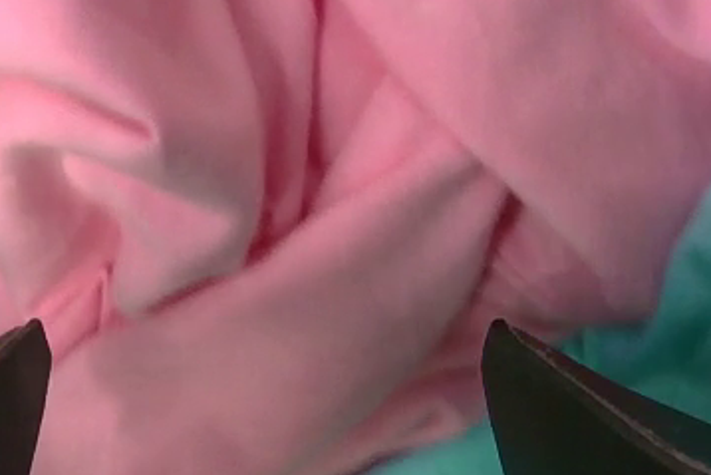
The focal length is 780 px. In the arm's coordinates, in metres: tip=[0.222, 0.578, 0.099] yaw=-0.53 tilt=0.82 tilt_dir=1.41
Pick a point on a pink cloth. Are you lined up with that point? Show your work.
Pink cloth: at (269, 72)
Going straight down, the gripper lands at: (262, 346)
Gap right in the image ≈ 0.003 m
Gap up in the image ≈ 0.052 m
Image right, in the arm's axes = (cos(yaw), sin(yaw)) = (cos(-0.53), sin(-0.53)) = (0.863, -0.506)
Image up, in the arm's axes = (-sin(yaw), cos(yaw)) = (0.506, 0.863)
Move = gap right * image right + gap up * image up = 0.003 * (0.863, -0.506) + 0.052 * (0.506, 0.863) = (0.029, 0.043) m
New position = tip + move = (0.222, 0.578) + (0.029, 0.043) = (0.251, 0.621) m
Distance to move = sqrt(0.029^2 + 0.043^2) = 0.052 m
Lined up (within 0.02 m)? 0.052 >= 0.02, so no
